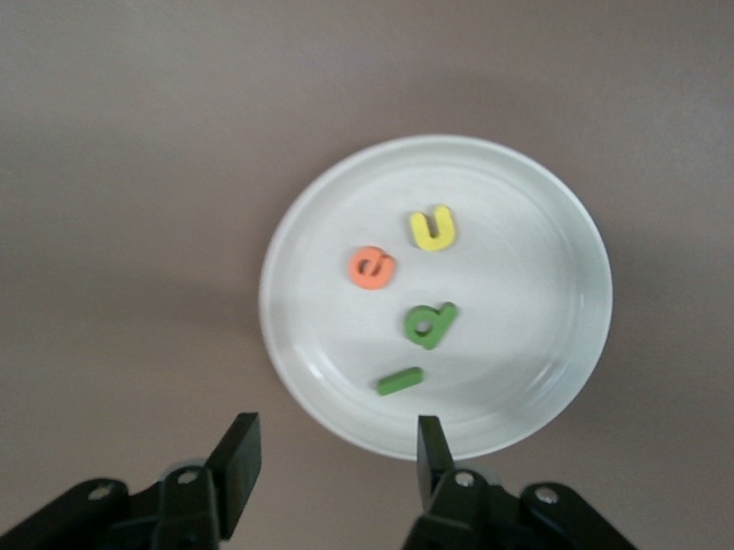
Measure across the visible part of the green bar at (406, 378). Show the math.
Actual span ≈ 3.1 cm
Edge pixels: (377, 388), (422, 373)
Apparent span = √((422 − 377)² + (388 − 373)²) = 47 px
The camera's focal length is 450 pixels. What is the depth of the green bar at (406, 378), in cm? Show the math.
Depth = focal length × actual span ÷ apparent span = 450 × 3.1 ÷ 47 = 29.7 cm
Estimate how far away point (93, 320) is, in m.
0.30
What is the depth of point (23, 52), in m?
0.25
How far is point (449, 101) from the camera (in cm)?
24.6
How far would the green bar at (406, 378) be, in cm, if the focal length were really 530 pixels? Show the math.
Depth = focal length × actual span ÷ apparent span = 530 × 3.1 ÷ 47 = 35.0 cm
